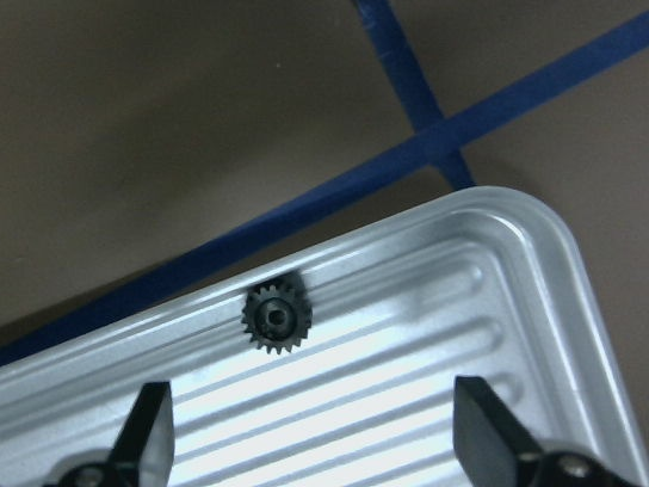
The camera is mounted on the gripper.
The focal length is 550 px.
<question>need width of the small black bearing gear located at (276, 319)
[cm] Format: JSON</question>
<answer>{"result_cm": 2.1}</answer>
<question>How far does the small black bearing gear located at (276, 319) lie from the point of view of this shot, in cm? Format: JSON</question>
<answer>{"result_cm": 17.1}</answer>
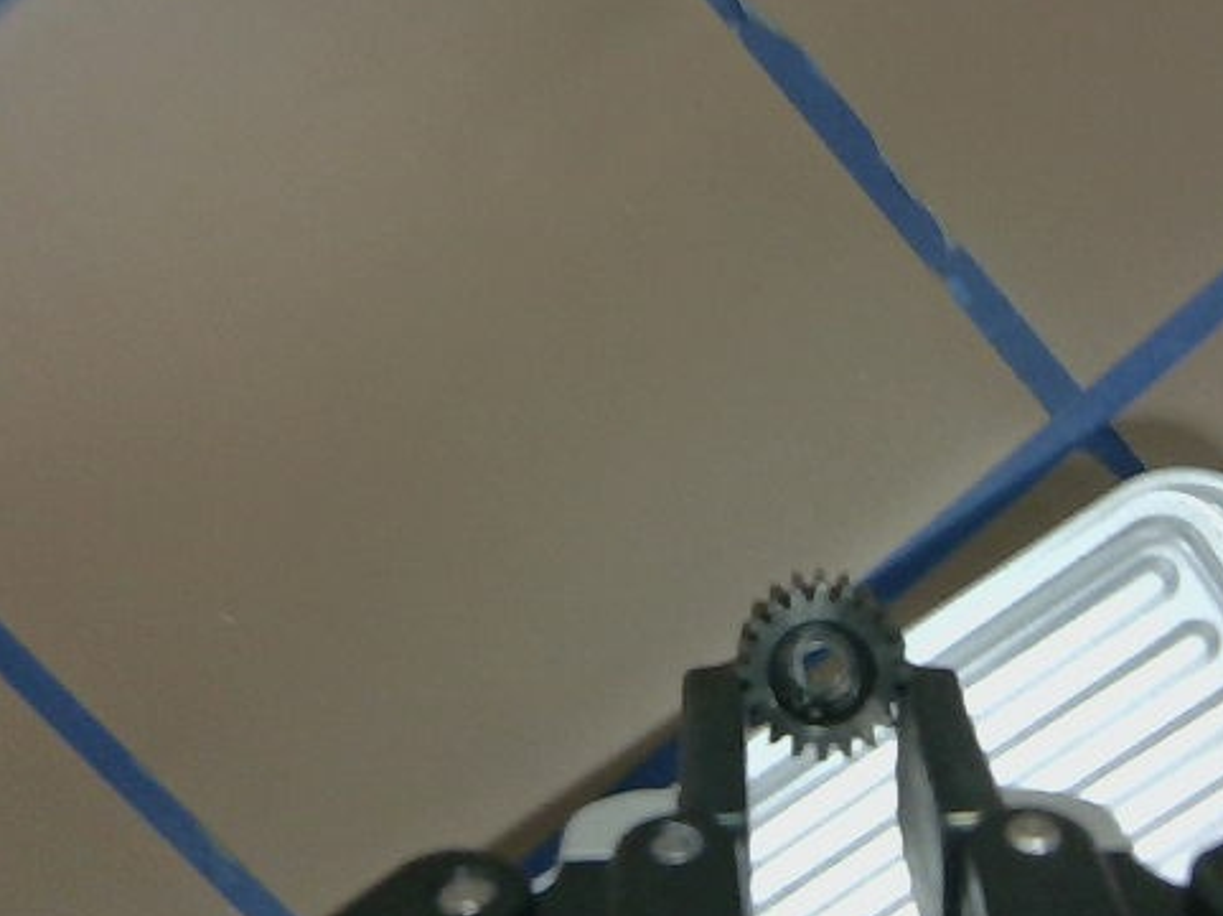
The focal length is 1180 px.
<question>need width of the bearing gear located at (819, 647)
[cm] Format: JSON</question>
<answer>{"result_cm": 2.1}</answer>
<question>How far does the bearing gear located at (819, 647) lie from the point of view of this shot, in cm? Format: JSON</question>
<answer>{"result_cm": 15.7}</answer>
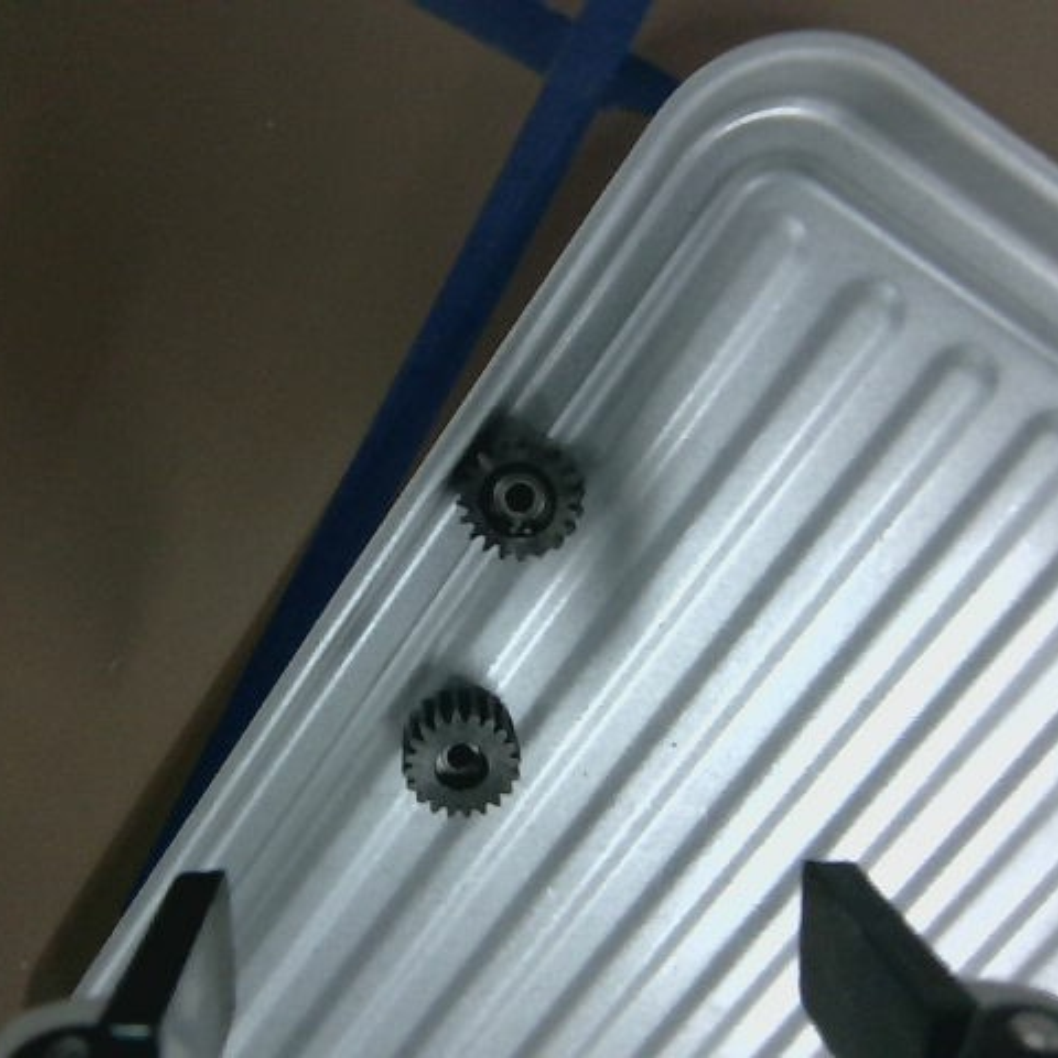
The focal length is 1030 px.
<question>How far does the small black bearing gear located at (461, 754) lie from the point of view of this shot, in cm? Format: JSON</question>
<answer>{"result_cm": 18.9}</answer>
